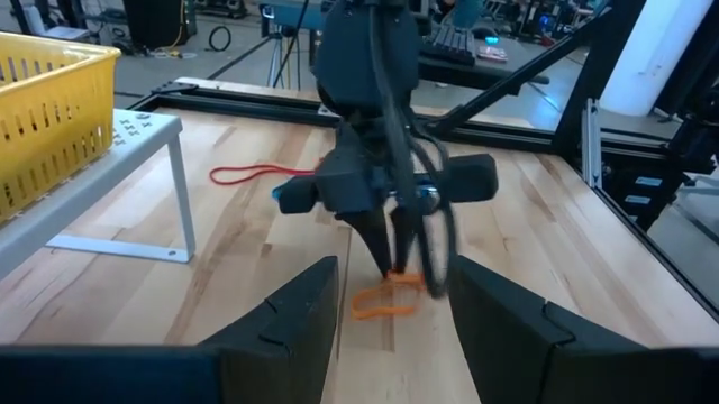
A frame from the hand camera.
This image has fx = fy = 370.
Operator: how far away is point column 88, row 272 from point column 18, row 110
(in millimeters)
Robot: 216 millimeters
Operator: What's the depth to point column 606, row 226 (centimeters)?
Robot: 47.6 centimeters
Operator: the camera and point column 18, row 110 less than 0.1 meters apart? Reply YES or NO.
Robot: NO
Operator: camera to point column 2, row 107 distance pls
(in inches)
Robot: 5.6 inches
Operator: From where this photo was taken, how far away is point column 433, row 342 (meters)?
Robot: 0.296 meters
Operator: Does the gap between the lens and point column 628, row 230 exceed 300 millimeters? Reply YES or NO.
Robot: YES
